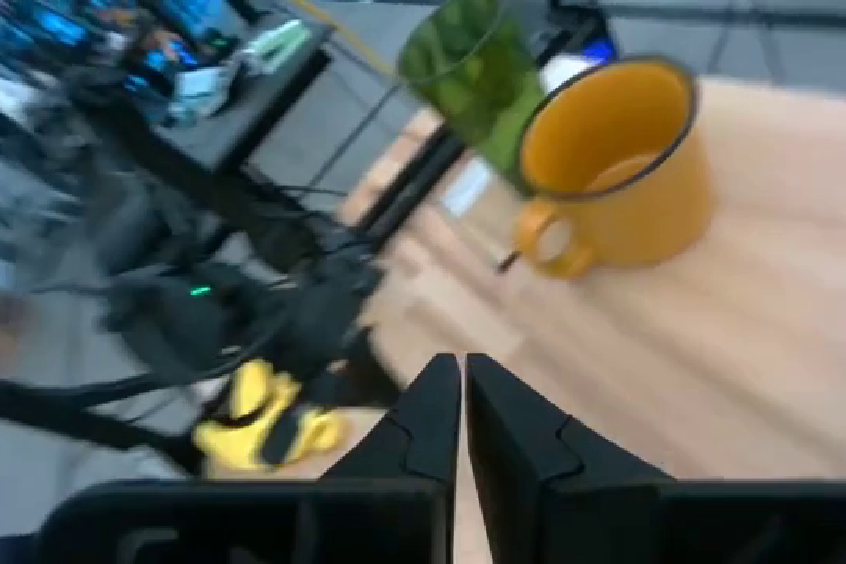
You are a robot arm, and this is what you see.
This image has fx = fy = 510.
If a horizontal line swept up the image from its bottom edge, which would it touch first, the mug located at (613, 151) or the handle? the handle
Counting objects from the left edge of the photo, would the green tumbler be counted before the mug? yes
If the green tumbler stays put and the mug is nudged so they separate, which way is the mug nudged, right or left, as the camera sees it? right
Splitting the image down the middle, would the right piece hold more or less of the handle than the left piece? more
